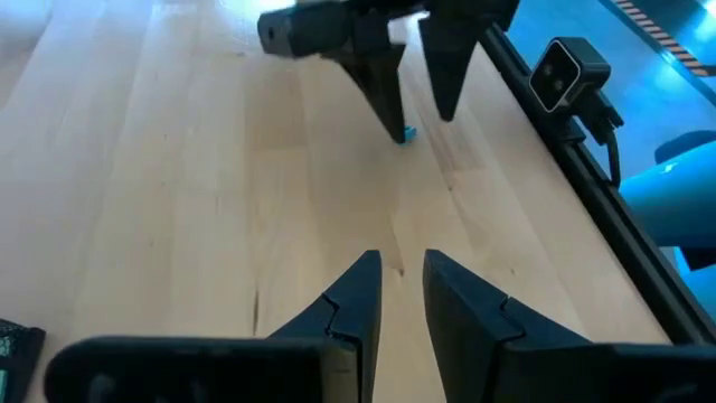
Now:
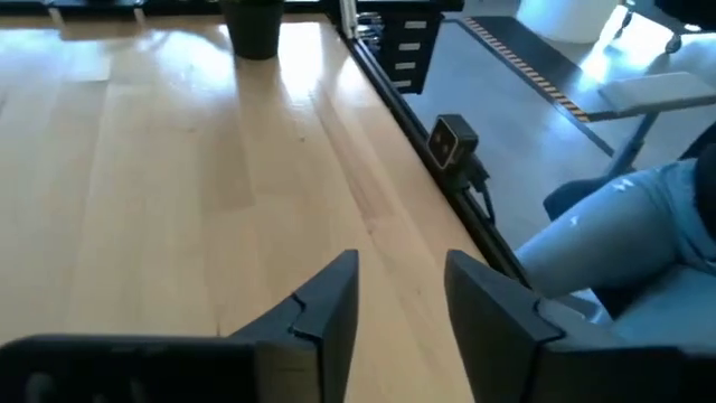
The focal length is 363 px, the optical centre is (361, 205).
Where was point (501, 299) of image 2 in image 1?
on the gripper
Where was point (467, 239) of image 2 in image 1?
[576, 205]
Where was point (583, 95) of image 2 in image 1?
[703, 44]
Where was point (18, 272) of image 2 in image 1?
[46, 205]
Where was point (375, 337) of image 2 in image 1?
hidden
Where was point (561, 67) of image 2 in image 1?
[676, 9]
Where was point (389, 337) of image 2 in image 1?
hidden
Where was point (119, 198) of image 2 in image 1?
[156, 128]
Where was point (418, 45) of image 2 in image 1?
out of view
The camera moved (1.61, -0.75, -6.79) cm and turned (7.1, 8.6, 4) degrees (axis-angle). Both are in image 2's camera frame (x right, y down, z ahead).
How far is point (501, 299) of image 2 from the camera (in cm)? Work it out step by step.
In image 1: it moves with the camera, so can't triangulate
Depth by eye ≈ 7.2 cm
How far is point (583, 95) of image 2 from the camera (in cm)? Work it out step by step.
In image 1: (703, 44)
Lens distortion: small
Corrected for the turn = (703, 44) rotated by (-7.1, -8.6, -4) degrees = (592, 92)
Disparity in x = 592 − 583 = 9 px, too small to triangulate
Depth by eye ≈ 232.6 cm
